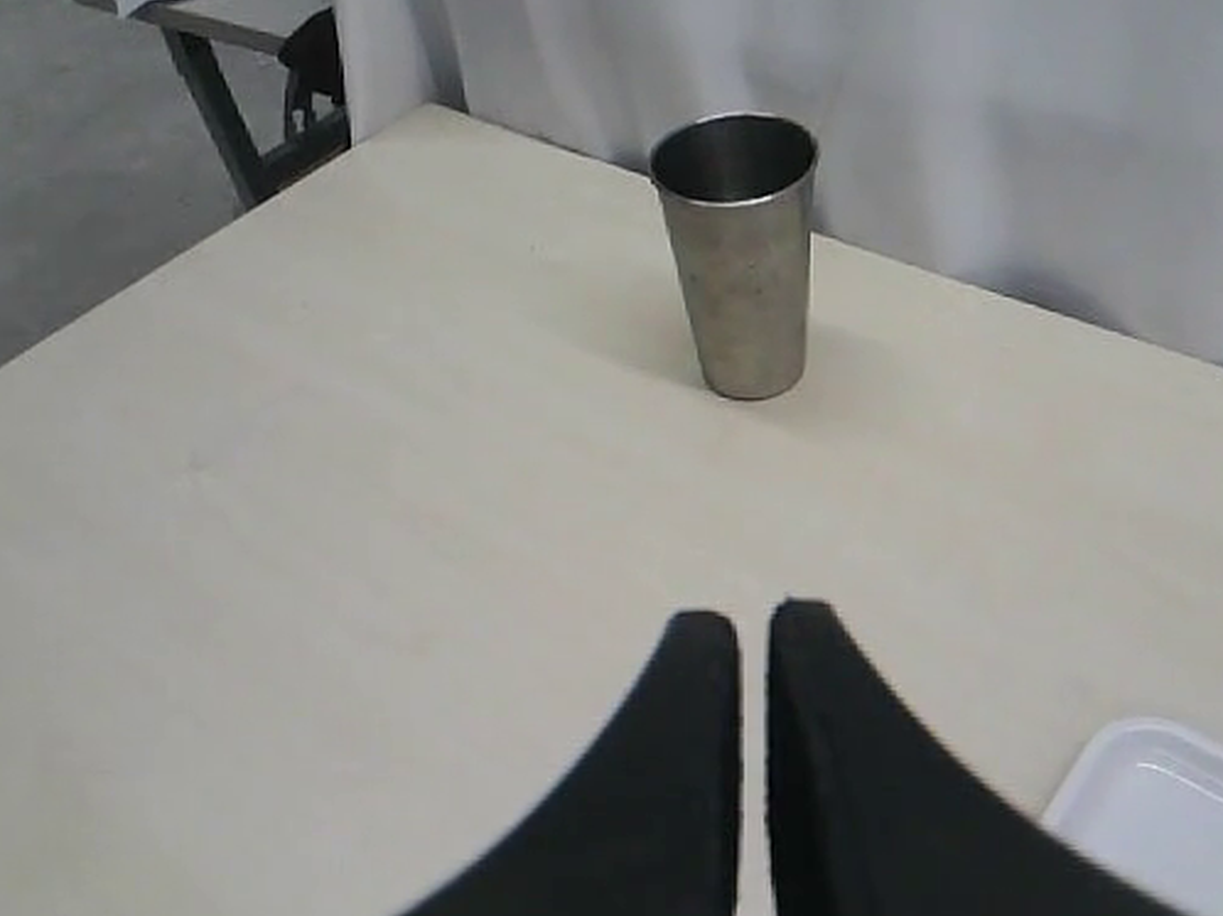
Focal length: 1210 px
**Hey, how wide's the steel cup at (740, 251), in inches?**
Around 2.9 inches across.

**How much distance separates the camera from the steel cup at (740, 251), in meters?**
Close to 0.636 meters.

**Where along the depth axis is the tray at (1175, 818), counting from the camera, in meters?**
0.502 meters.

